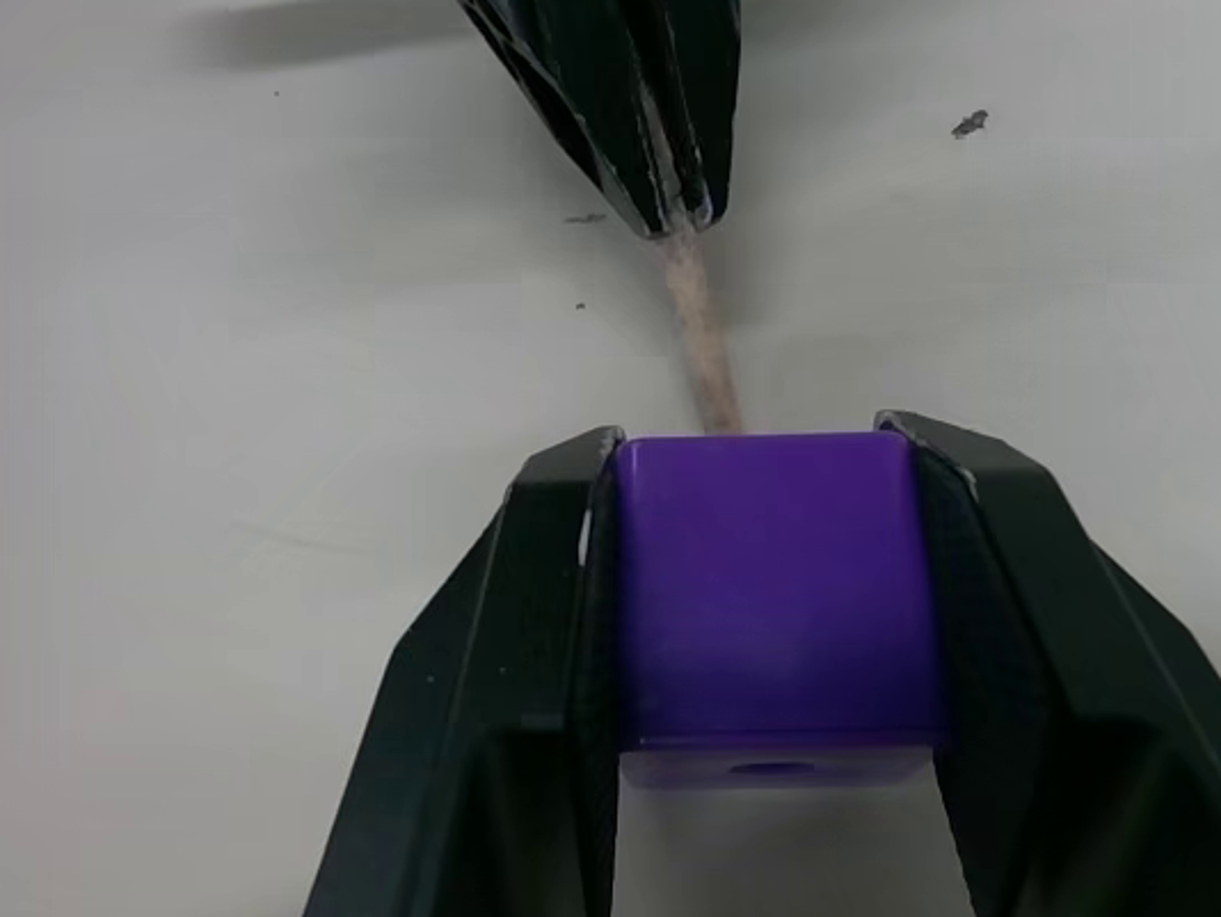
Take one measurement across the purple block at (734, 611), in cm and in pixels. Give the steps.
True size ≈ 2.6 cm
Edge pixels: (621, 614), (932, 606)
Size in pixels = sqrt((932 - 621)^2 + (614 - 606)^2) = 311 px
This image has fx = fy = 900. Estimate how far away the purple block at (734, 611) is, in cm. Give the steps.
Distance from the camera = focal length * true size / size in pixels = 900 * 2.6 / 311 = 7.5 cm
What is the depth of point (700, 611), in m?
0.08
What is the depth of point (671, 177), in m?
0.10
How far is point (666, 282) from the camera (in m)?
0.12
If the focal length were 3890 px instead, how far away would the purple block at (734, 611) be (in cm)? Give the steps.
Distance from the camera = focal length * true size / size in pixels = 3890 * 2.6 / 311 = 32.5 cm
